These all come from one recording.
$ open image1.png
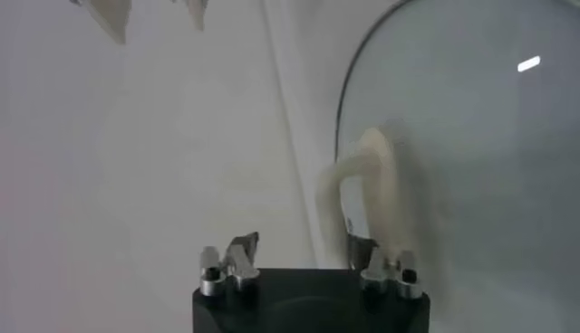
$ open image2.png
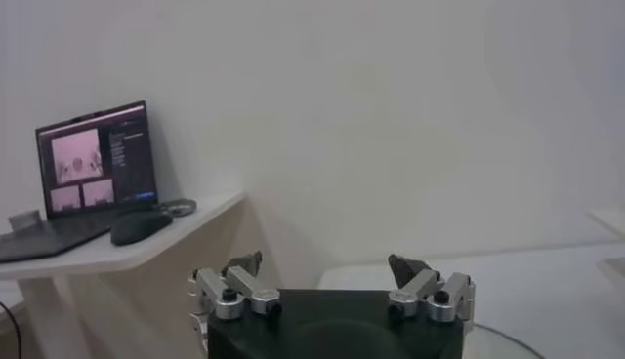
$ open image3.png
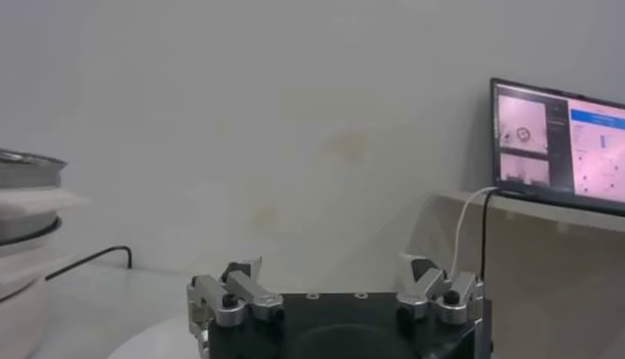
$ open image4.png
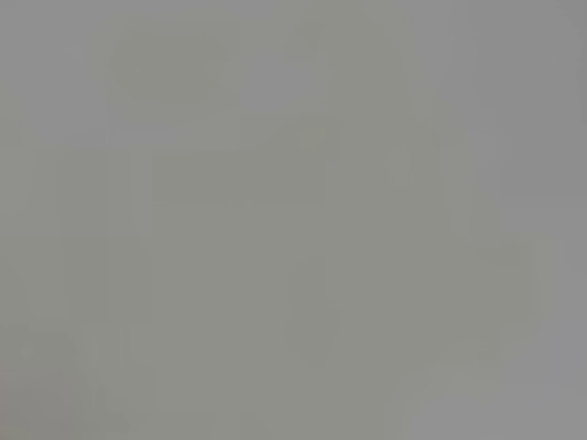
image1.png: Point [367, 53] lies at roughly 23.7 cm from the camera.
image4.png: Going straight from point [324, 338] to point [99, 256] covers 18.9 cm.
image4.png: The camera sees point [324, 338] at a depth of 69.6 cm.
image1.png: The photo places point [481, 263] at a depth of 16.7 cm.
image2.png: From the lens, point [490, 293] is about 52.0 cm away.
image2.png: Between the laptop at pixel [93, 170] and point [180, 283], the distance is 37.5 cm.
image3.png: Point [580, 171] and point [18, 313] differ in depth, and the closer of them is point [18, 313].
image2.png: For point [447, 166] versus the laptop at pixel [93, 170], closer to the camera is point [447, 166].
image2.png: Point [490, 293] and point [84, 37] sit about 106.5 cm from each other.
